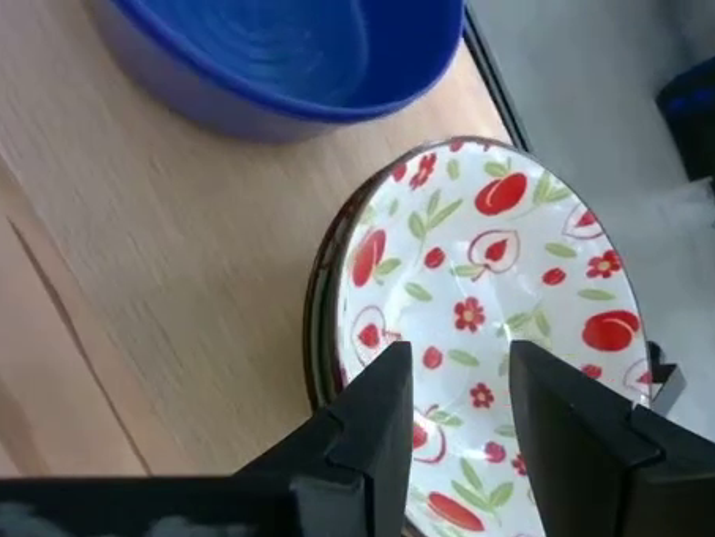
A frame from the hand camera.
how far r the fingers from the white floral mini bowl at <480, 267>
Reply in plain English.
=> Distance from the fingertips to the white floral mini bowl at <480, 267>: 2.3 in.
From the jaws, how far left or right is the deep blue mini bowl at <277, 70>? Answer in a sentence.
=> With respect to the gripper tips, the lateral displacement of the deep blue mini bowl at <277, 70> is 2.5 in left.
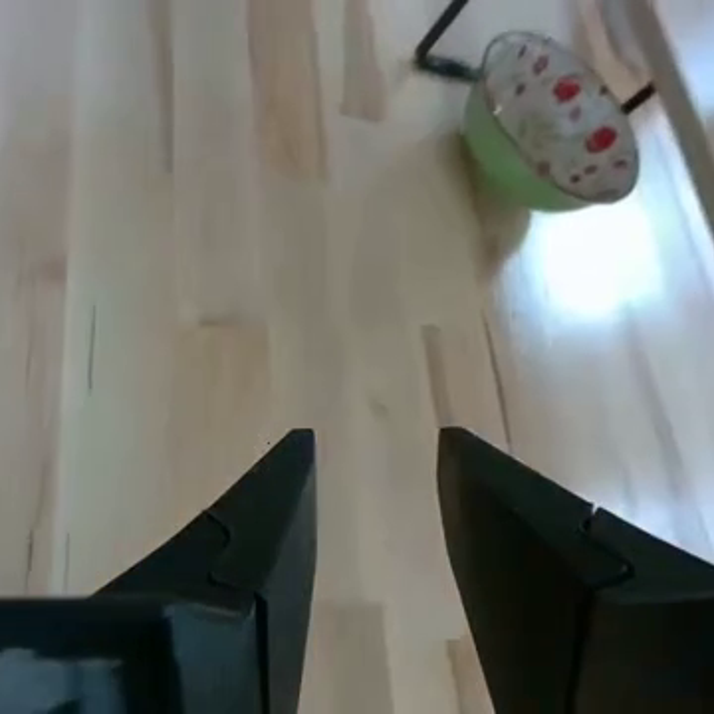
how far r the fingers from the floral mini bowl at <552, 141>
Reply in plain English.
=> Distance from the fingertips to the floral mini bowl at <552, 141>: 14.9 in.
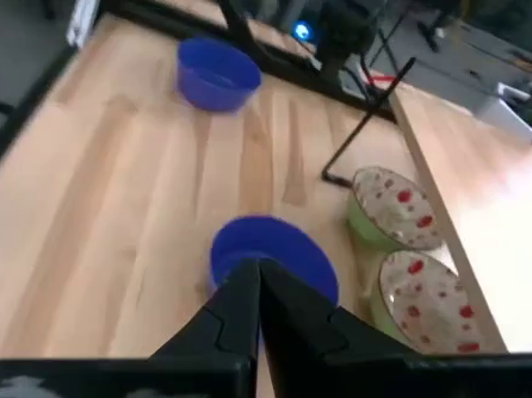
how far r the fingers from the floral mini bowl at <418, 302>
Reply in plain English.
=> Distance from the fingertips to the floral mini bowl at <418, 302>: 13.8 in.
